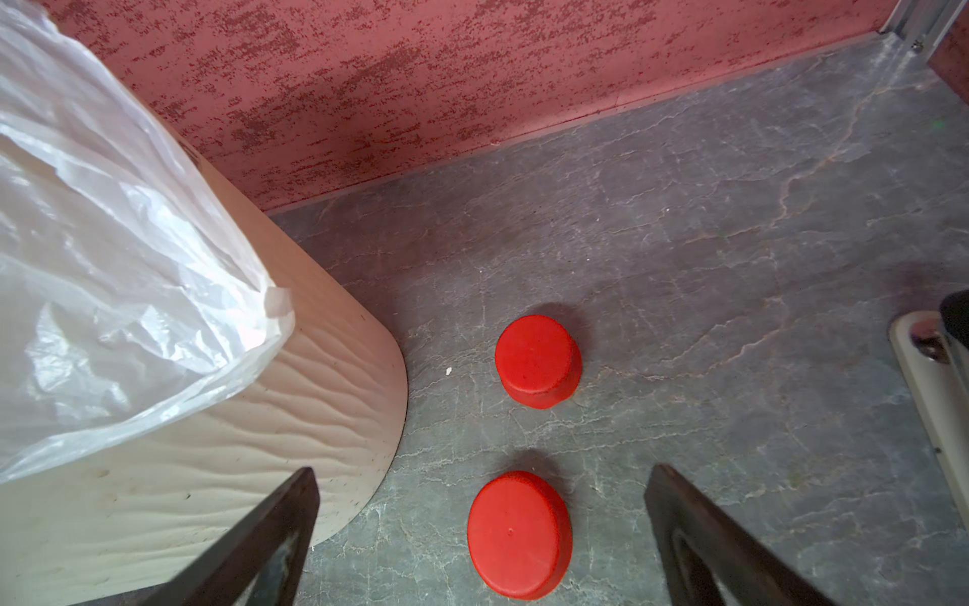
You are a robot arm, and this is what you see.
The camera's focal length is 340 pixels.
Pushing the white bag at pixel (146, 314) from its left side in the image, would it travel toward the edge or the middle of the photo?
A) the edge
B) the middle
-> B) the middle
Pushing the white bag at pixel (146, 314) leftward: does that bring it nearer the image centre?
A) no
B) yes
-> A) no
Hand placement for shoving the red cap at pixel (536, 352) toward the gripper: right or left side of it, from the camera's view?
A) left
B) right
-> B) right
